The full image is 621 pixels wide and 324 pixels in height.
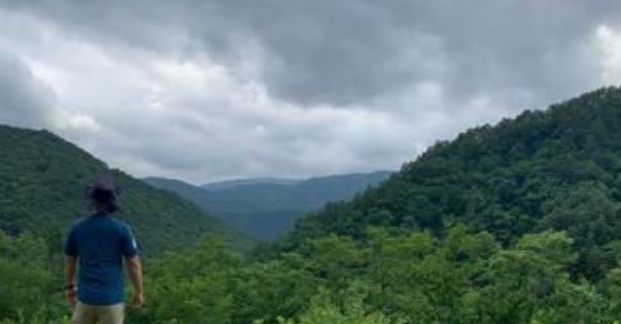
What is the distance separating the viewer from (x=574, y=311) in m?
19.6

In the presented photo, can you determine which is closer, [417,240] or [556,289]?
[556,289]

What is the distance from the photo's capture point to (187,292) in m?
34.7

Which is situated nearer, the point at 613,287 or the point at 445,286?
the point at 613,287

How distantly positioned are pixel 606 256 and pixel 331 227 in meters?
33.4

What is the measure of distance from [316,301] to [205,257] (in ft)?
62.1

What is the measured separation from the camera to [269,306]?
35979 mm

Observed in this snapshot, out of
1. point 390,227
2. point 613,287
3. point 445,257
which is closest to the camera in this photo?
point 613,287

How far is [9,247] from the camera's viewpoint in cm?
4385

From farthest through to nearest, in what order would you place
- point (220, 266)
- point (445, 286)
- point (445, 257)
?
point (220, 266), point (445, 257), point (445, 286)

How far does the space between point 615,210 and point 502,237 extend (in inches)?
384

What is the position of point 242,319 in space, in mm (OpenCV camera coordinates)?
(-3216, 7346, 36794)

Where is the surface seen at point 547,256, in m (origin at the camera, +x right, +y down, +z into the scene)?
(6.50, 2.60, 23.27)

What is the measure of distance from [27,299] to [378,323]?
29615mm

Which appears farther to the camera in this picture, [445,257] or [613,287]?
[445,257]

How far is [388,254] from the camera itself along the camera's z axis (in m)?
37.3

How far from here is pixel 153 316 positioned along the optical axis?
113ft

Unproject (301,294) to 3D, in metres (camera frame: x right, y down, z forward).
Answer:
(-0.48, 5.81, 35.00)

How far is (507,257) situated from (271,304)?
1592 cm

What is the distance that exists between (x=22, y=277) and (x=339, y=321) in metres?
30.7

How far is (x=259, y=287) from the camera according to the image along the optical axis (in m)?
37.9

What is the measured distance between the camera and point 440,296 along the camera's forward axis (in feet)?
88.9

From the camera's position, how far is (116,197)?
22.9 ft
